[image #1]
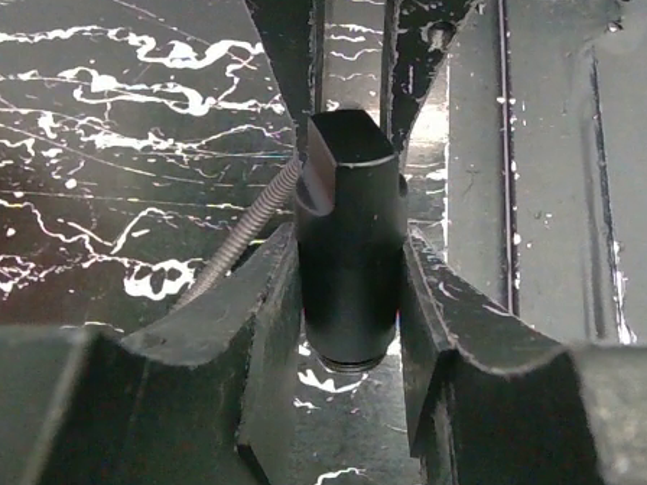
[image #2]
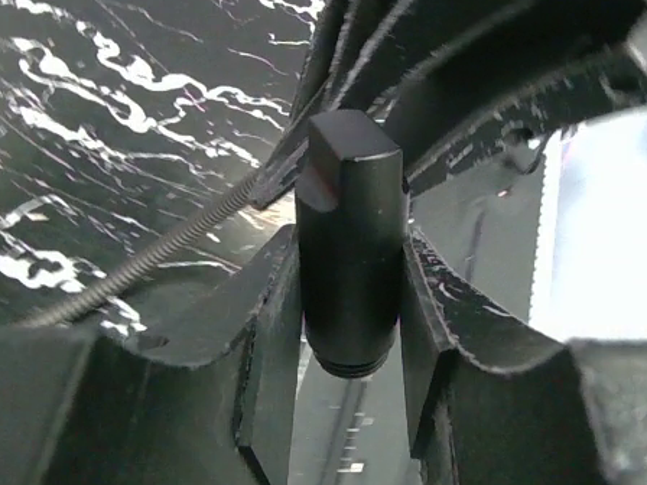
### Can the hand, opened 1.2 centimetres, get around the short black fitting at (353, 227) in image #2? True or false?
False.

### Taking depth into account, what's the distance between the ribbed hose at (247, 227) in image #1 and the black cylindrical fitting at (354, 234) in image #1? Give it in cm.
About 25.5 centimetres.

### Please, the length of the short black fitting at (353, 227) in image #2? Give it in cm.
About 6.4 centimetres.

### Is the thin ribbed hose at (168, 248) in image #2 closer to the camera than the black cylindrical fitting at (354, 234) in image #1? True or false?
False.

